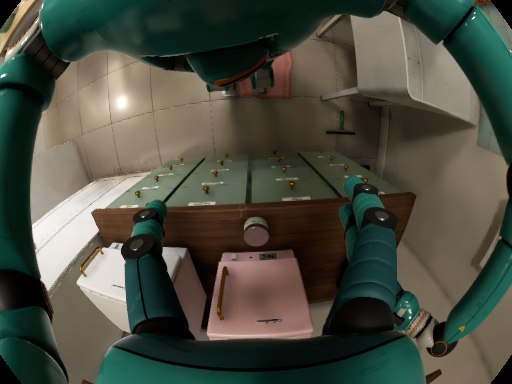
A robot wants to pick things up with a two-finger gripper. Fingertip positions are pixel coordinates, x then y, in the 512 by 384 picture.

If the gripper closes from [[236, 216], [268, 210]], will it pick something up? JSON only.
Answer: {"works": false, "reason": "misses"}

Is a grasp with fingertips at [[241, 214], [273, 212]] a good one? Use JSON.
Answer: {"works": false, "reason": "misses"}

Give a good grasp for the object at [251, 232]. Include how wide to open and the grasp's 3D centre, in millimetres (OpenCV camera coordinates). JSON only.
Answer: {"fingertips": [[241, 229], [271, 229]], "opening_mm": 84, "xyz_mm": [1, 103, 492]}

